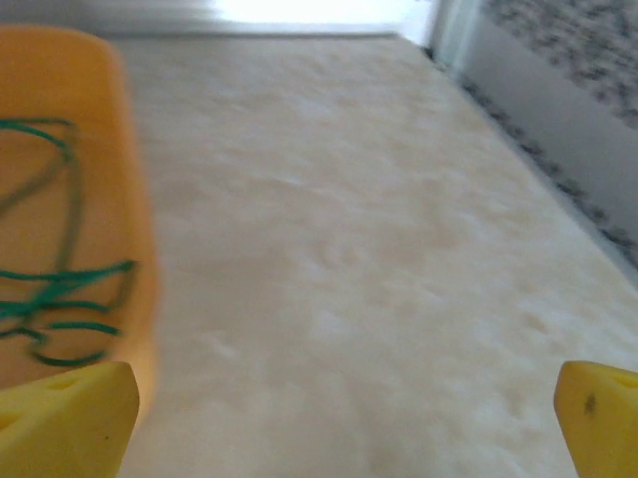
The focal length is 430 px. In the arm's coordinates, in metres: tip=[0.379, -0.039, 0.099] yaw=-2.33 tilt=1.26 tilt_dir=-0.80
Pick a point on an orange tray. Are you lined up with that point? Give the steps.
Orange tray: pixel (65, 79)
Going straight down, the gripper lands: below the picture
Error right in the picture ≈ -0.162 m
Error up in the picture ≈ 0.199 m
Picture right, in the arm's axes = (cos(yaw), sin(yaw)) = (cos(-2.33), sin(-2.33)) = (-0.688, -0.725)
Picture up, in the arm's axes = (-sin(yaw), cos(yaw)) = (0.725, -0.688)
Move = error right × picture right + error up × picture up = -0.162 × (-0.688, -0.725) + 0.199 × (0.725, -0.688) = (0.256, -0.019) m
Target = tip + move = (0.379, -0.039) + (0.256, -0.019) = (0.635, -0.058) m
Length of the move = √(0.256² + (-0.019)²) = 0.257 m
Lined up (within 0.02 m)? 0.257 ≥ 0.02, so no
